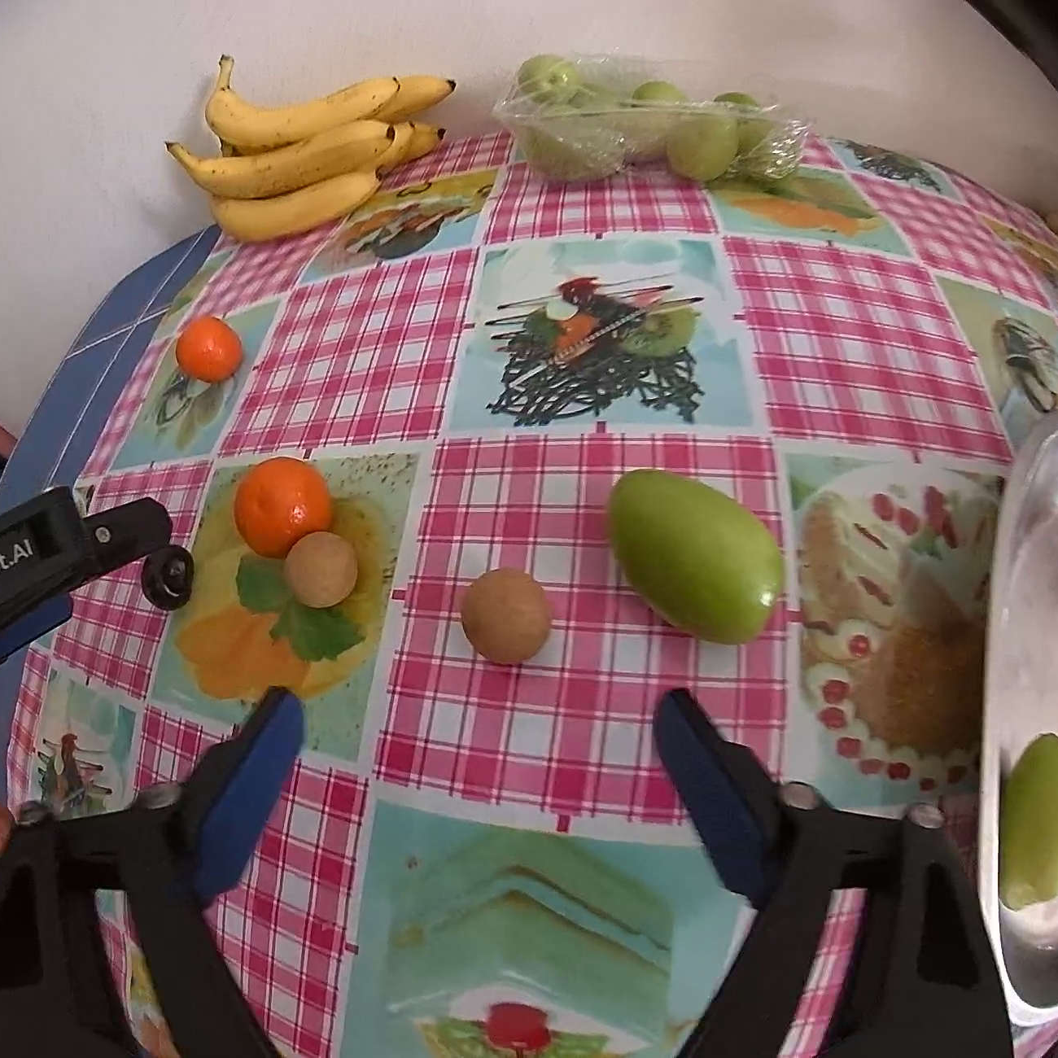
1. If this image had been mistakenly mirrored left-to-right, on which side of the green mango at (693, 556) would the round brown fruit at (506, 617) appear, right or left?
Right.
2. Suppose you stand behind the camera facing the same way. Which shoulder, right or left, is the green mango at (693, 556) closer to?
Right.
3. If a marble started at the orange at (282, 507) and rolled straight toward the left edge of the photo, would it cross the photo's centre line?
No.
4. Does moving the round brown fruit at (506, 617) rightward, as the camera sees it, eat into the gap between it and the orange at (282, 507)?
No.
